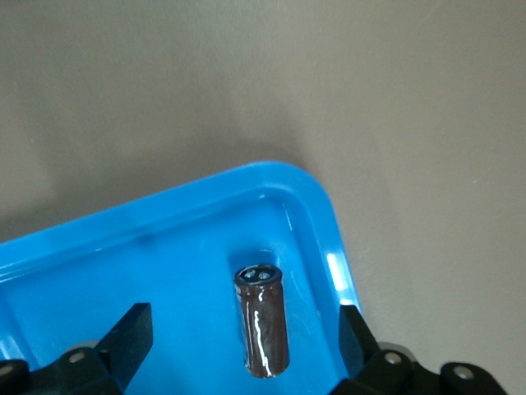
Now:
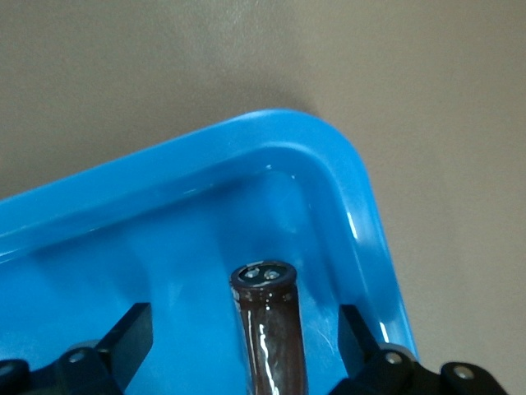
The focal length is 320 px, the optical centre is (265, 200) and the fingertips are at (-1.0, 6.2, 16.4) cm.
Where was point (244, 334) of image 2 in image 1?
[243, 318]
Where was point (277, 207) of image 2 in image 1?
[269, 226]
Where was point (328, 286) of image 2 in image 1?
[306, 285]
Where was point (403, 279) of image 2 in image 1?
[364, 280]
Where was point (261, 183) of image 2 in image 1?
[256, 209]
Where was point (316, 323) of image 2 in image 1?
[297, 312]
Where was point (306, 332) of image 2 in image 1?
[289, 318]
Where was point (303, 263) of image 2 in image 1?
[287, 268]
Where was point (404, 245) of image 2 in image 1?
[366, 257]
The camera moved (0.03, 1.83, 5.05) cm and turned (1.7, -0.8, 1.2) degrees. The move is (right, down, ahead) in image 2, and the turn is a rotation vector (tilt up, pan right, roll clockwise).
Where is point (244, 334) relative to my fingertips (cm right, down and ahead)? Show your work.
In image 1: (243, 318)
Lens distortion: small
Corrected for the turn = (243, 318) rotated by (-1.7, 0.8, -1.2) degrees = (250, 329)
Parallax in x = 250 - 244 = 6 px, too small to triangulate
Estimated depth ≈ 13.7 cm
Right of the camera = (x - centre x) * depth / focal length = (244 - 265) * 13.7 / 320 = -0.9 cm
Down from the camera = (y - centre y) * depth / focal length = (334 - 200) * 13.7 / 320 = 5.7 cm
Offset = (right, down, depth) - fingertips = (-0.9, 5.7, 13.7) - (-1.0, 6.2, 16.4) = (0.1, -0.5, -2.7) cm
Is that point where the fingertips would close? maybe
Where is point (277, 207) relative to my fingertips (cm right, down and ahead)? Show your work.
In image 1: (269, 226)
Lens distortion: small
Corrected for the turn = (269, 226) rotated by (-1.7, 0.8, -1.2) degrees = (274, 235)
Parallax in y = 235 - 207 = 28 px
Pixels from centre = 235 - 200 = 35 px
Depth = (focal length * move down - pixels from centre * move ahead) / parallax = (320 * 1.83 - 35 * 5.05) / 28 = (585.6 - 176.75) / 28 = 408.85 / 28 = 14.6 cm
Right of the camera = (x - centre x) * depth / focal length = (277 - 265) * 14.6 / 320 = 0.5 cm
Down from the camera = (y - centre y) * depth / focal length = (207 - 200) * 14.6 / 320 = 0.3 cm
Offset = (right, down, depth) - fingertips = (0.5, 0.3, 14.6) - (-1.0, 6.2, 16.4) = (1.5, -5.9, -1.8) cm
Is that point where the fingertips would close? no
